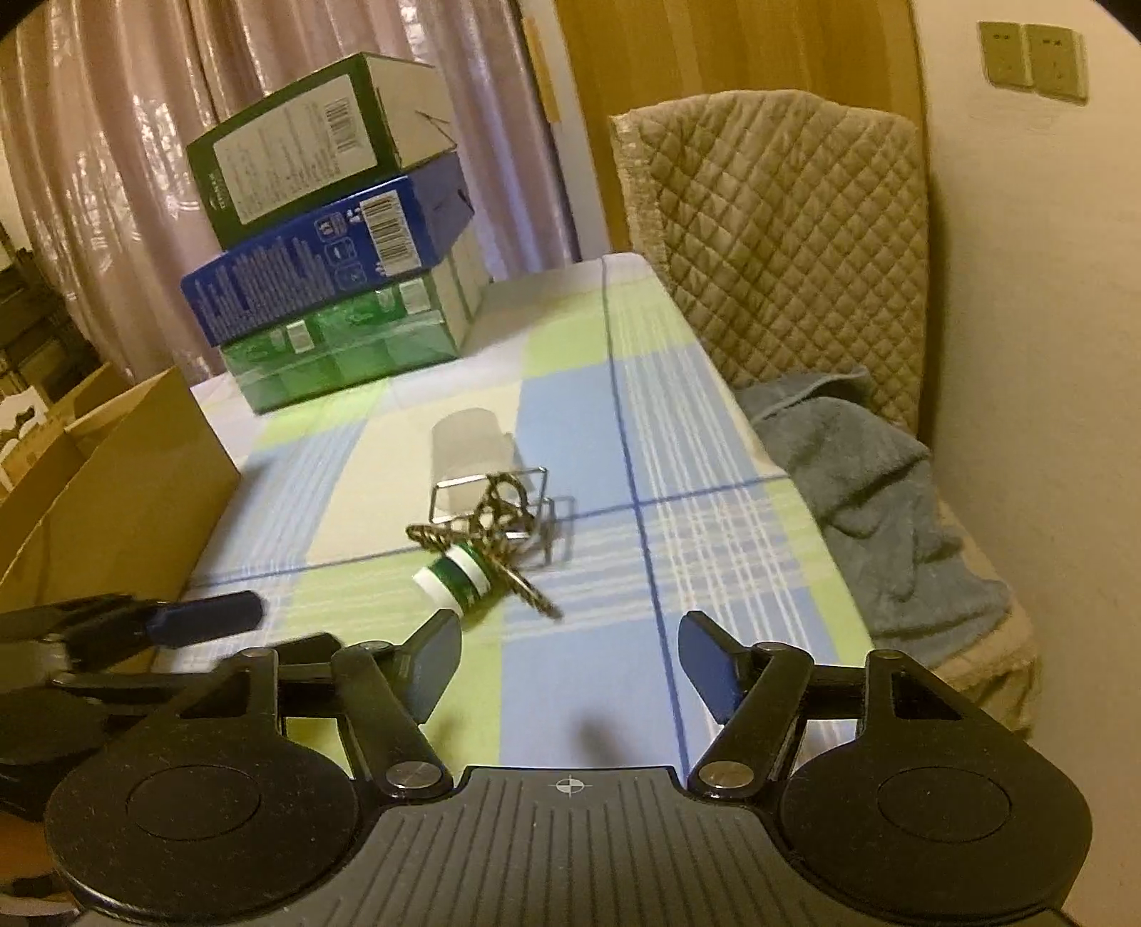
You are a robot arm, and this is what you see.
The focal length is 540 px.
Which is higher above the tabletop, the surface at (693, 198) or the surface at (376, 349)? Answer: the surface at (693, 198)
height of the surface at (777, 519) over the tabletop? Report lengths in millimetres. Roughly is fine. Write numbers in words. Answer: zero millimetres
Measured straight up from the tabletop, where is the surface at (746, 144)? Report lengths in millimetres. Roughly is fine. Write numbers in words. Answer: one hundred thirty-four millimetres
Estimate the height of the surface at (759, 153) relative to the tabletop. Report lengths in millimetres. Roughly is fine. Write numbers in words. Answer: one hundred twenty-two millimetres
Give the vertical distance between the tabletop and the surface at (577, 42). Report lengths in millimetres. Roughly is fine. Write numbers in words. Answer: two hundred ninety-three millimetres
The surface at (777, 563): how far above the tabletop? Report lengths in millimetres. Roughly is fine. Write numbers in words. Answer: zero millimetres
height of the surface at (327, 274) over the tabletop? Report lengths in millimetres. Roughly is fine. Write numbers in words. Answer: one hundred twenty-six millimetres
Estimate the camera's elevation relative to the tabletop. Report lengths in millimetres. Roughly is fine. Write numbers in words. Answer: two hundred ten millimetres
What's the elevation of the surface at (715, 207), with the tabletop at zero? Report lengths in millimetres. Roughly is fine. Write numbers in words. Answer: sixty-one millimetres
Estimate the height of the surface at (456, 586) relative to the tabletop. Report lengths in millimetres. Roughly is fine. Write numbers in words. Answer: twenty-four millimetres
